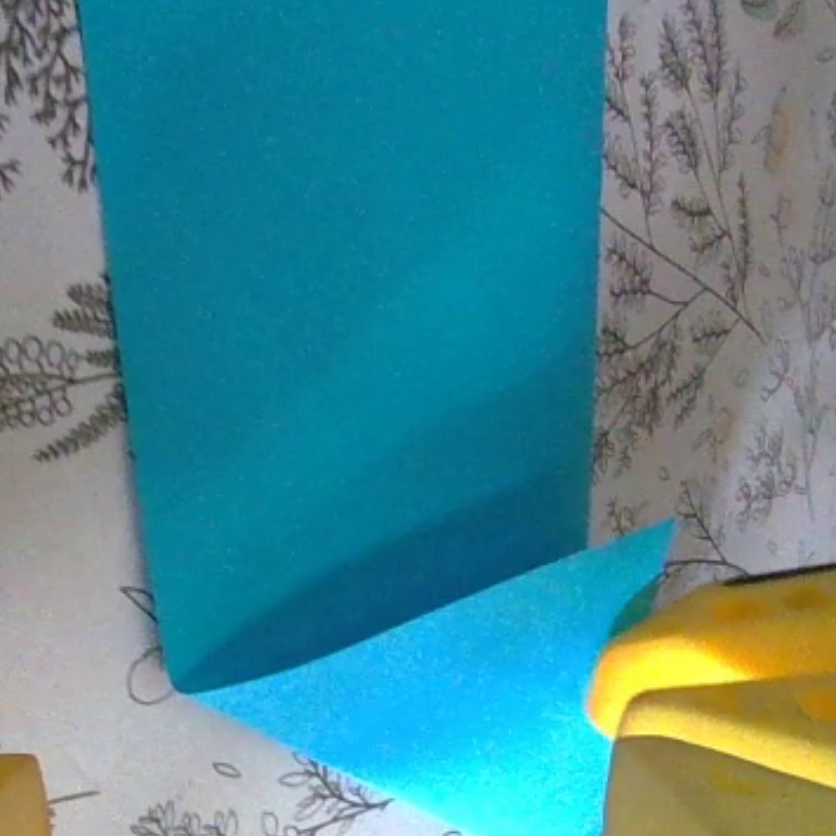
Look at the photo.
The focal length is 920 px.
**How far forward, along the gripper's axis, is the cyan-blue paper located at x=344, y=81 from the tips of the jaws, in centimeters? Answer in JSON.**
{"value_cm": 6.2}

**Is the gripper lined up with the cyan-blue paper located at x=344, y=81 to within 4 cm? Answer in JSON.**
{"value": false}

